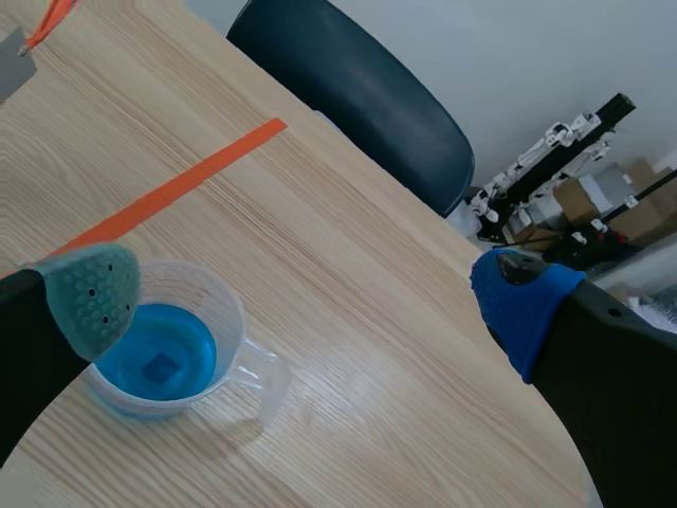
depth check: the spot at pixel 278,74 beyond the spot at pixel 514,60?
1. No 2. Yes
-> 1
Distance of the spot at pixel 334,400 from the lens?
1. 0.109 m 2. 0.247 m 3. 0.371 m 4. 0.164 m
-> 3
I need to know if the spot at pixel 562,197 is closer than 5 m to the camera.
1. No 2. Yes
-> 2
Compute the depth of the spot at pixel 381,114 in camera coordinates.
1. 0.320 m 2. 1.203 m 3. 0.620 m 4. 0.165 m
-> 3
Measure how far the spot at pixel 514,60 and the spot at pixel 6,201 are from each other.
1. 3.123 m 2. 1.682 m 3. 5.800 m 4. 0.906 m
-> 2
Relative to the camera, is the spot at pixel 6,201 farther off than the spot at pixel 509,481?
1. No 2. Yes
-> 1
Length of the straight line joining the spot at pixel 562,197 and the spot at pixel 509,481?
1. 0.807 m 2. 3.784 m 3. 1.350 m 4. 2.260 m
-> 4
